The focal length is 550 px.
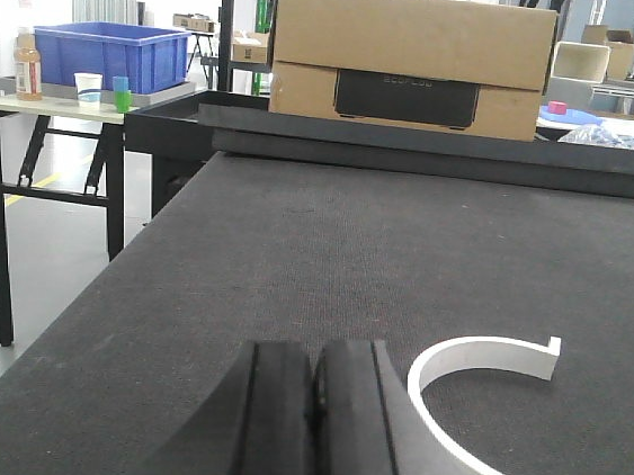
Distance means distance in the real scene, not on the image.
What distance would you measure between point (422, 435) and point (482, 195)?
83.6cm

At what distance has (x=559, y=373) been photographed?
1.391ft

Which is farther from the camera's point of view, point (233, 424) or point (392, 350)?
point (392, 350)

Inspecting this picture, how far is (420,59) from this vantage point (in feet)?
3.045

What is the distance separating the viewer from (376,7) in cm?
90.8

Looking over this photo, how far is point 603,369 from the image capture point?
435 mm

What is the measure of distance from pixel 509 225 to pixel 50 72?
4.297 feet

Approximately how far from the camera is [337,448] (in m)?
0.081

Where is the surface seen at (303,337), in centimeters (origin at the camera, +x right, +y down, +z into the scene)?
(-1.1, 7.8, 43.4)

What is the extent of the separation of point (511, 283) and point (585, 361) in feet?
0.455

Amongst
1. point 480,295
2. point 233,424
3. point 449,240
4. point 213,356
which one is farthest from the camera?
point 449,240

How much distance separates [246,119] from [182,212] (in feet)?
1.022

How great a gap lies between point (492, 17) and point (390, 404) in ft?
3.111

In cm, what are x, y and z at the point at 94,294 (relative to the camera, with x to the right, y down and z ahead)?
(-19.0, 4.8, 47.1)

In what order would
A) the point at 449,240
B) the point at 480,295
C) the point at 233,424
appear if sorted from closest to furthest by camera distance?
the point at 233,424, the point at 480,295, the point at 449,240

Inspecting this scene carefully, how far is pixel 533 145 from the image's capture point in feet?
3.068

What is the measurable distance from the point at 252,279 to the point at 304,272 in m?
0.056

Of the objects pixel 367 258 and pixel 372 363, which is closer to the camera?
pixel 372 363

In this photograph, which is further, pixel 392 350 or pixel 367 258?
pixel 367 258

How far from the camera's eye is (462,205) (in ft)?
2.675

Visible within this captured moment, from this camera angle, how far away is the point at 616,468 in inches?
13.07

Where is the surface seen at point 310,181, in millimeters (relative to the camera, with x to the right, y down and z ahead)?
(-11, -87, 858)

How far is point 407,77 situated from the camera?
0.940m
